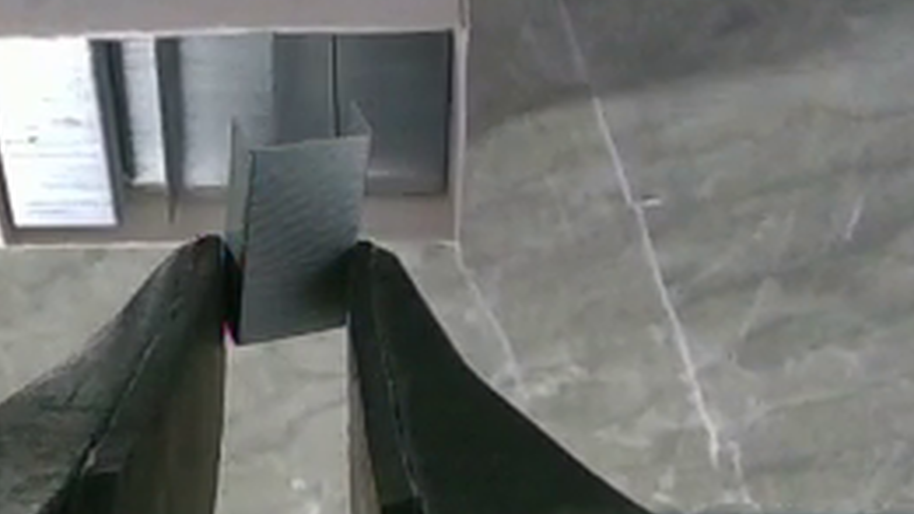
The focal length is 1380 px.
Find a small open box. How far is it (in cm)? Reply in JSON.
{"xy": [208, 1], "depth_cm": 14.7}
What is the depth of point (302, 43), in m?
0.149
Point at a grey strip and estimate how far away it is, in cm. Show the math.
Position in the image: (299, 225)
Edge pixels: (225, 235), (358, 242)
Span in pixels = sqrt((358 - 225)^2 + (242 - 235)^2) = 133 px
Actual span ≈ 1.4 cm
Distance = focal length * actual span / span in pixels = 1380 * 1.4 / 133 = 14.5 cm
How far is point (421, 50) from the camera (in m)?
0.152
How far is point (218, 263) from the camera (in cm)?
13.8
